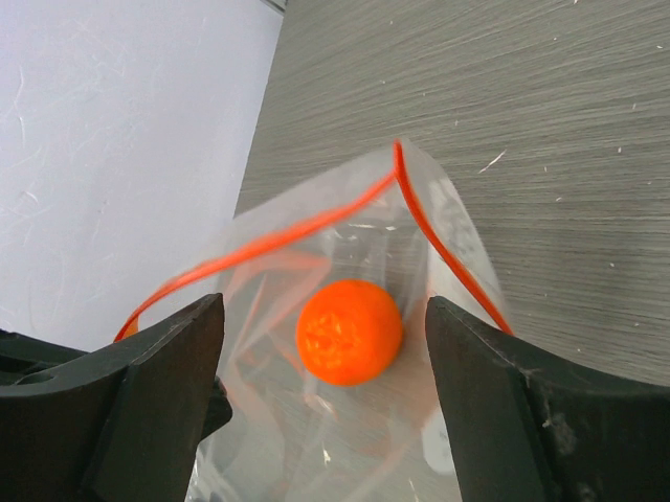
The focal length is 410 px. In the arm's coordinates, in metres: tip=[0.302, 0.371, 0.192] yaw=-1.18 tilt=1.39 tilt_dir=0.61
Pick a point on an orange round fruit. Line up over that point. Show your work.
Orange round fruit: at (350, 324)
Where the gripper would land: (539, 357)
Error right in the picture ≈ -0.106 m
Error up in the picture ≈ 0.032 m
Picture right, in the arm's axes = (cos(yaw), sin(yaw)) = (cos(-1.18), sin(-1.18)) = (0.381, -0.925)
Picture up, in the arm's axes = (-sin(yaw), cos(yaw)) = (0.925, 0.381)
Move = error right · picture right + error up · picture up = -0.106 · (0.381, -0.925) + 0.032 · (0.925, 0.381) = (-0.011, 0.110) m
Target = tip + move = (0.302, 0.371) + (-0.011, 0.110) = (0.291, 0.481) m
Length of the move = √((-0.011)² + 0.110²) = 0.111 m
Lined up before moving (within 0.02 m)? 0.111 ≥ 0.02, so no
